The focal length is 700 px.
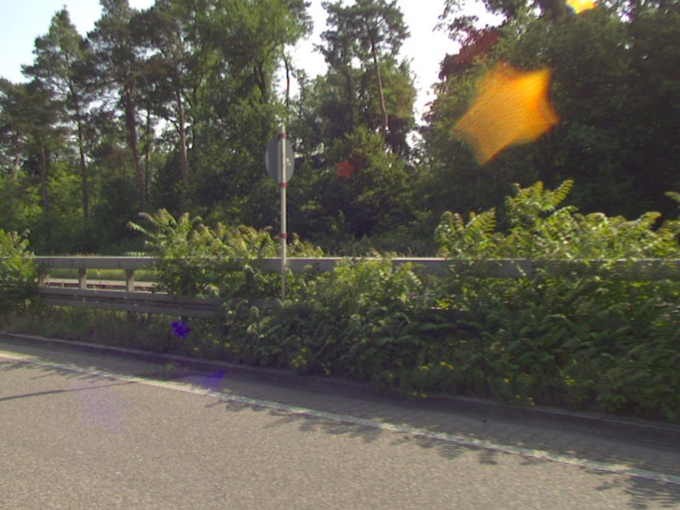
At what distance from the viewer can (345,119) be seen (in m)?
77.8

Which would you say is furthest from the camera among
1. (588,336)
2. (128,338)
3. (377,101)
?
(377,101)

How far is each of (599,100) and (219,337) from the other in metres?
31.3

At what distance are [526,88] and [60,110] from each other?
36.7m

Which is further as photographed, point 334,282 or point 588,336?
point 334,282

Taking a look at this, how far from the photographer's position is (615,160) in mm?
38194

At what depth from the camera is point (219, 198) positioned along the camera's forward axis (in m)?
44.2

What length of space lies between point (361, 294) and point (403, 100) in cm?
6388

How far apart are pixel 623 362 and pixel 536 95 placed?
34144 millimetres

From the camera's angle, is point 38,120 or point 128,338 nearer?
point 128,338

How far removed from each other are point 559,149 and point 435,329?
35.1 metres

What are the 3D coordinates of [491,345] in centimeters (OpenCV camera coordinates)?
(142, 84, 696)

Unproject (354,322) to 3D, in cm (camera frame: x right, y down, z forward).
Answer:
(14, 69, 751)

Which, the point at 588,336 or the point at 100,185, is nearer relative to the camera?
the point at 588,336

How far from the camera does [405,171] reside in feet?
142

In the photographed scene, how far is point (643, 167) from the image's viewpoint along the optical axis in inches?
1480

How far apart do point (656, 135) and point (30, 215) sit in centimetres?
5809

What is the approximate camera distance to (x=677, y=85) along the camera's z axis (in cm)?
3366

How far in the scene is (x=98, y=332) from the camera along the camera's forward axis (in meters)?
10.3

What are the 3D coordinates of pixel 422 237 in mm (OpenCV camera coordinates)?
(4331, -946, 38699)

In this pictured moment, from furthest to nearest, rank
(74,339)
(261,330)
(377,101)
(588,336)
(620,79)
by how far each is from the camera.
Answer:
(377,101) > (620,79) > (74,339) > (261,330) > (588,336)

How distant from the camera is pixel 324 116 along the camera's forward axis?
7754 cm

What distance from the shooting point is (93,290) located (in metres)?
12.0
